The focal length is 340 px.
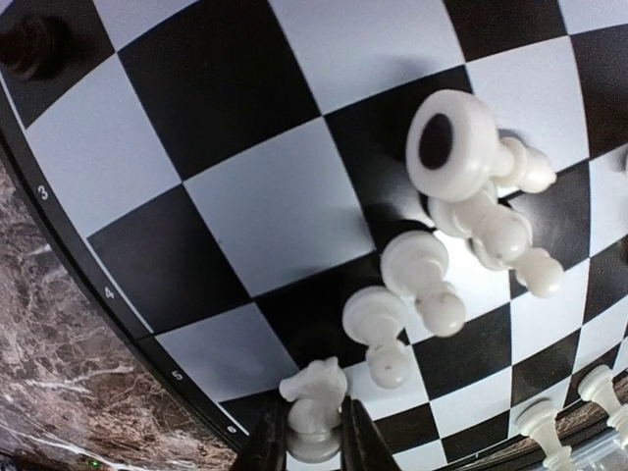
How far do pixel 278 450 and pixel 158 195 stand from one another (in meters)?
0.07

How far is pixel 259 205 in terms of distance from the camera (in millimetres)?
69

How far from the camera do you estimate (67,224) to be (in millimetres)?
70

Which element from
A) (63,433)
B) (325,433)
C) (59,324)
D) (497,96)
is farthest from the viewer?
(63,433)

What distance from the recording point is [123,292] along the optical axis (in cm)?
7.9

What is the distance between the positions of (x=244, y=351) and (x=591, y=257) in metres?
0.11

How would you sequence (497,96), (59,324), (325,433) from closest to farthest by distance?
(497,96) → (325,433) → (59,324)

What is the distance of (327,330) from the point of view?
8.4 centimetres

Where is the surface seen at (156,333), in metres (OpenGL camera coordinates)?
(-0.041, -0.027, -0.084)

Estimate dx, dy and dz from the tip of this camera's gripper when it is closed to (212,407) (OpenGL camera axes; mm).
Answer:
(-33, -2, -6)

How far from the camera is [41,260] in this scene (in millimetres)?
92

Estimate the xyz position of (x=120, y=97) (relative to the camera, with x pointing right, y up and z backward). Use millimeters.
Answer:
(-38, 29, -58)

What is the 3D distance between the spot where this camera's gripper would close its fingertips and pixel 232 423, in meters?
0.03

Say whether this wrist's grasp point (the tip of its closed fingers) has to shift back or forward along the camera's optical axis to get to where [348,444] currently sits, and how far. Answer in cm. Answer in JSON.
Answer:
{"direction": "back", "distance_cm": 2.1}

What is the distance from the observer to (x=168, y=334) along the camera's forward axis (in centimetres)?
8.4

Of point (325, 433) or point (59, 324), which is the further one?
point (59, 324)

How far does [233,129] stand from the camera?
0.06 metres

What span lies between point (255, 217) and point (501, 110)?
0.06 m

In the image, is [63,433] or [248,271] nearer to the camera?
[248,271]

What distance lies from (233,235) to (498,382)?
0.10 m

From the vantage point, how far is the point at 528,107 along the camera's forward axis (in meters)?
0.06

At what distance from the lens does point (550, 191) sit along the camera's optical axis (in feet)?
0.23

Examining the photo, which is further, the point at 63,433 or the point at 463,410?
the point at 63,433

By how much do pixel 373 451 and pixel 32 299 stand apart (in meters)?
0.13

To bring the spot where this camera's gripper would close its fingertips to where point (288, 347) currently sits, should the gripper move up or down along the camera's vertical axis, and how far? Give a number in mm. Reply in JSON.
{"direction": "up", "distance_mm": 24}

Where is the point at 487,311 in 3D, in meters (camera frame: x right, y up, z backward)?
(0.051, -0.021, -0.084)

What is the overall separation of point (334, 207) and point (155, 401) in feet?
0.38
